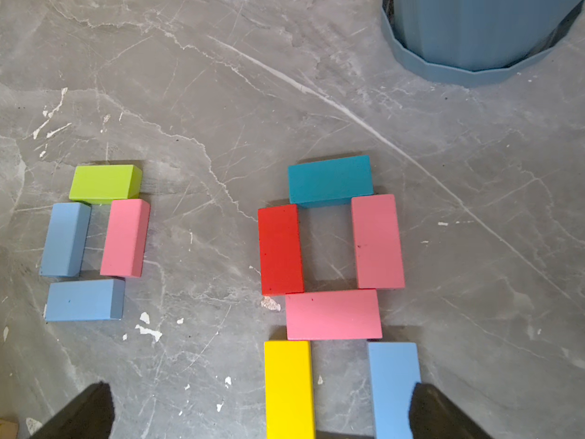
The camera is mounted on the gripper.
If your eyes travel up the frame, which of the light blue block @ (324,183) or the pink block @ (326,316) is the final one they meet? Answer: the light blue block
Suppose the robot wants the sky blue side block @ (392,356) to leave its view as fast as possible. Should it rotate the camera right or left? Answer: left
